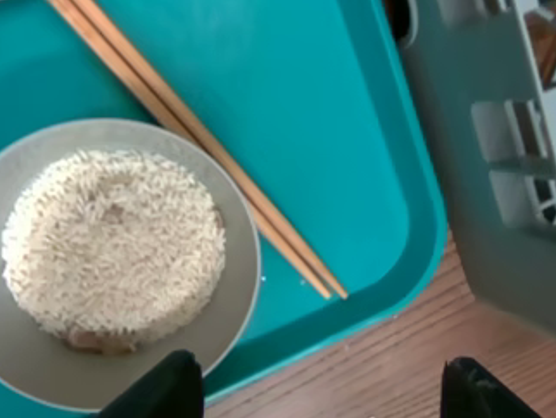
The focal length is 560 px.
Swinging the camera right or left: which one points it more away from the white bowl at pixel column 68, row 379? right
Pulling the white bowl at pixel column 68, row 379 toward the side edge of the photo it's farthest from: right or left? right
